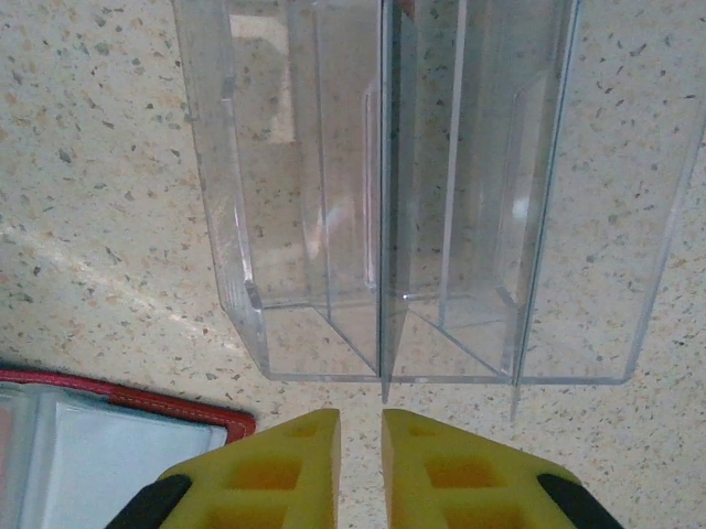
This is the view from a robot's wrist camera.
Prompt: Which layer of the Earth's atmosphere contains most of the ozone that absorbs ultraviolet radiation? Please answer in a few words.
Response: The stratosphere

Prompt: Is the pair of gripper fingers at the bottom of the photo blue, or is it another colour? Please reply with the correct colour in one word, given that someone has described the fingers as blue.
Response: Yellow

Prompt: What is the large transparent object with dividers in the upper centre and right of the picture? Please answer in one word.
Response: Organizer

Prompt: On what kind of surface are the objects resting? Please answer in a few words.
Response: A speckled beige countertop

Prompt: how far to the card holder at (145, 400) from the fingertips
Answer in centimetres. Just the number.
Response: 11.4

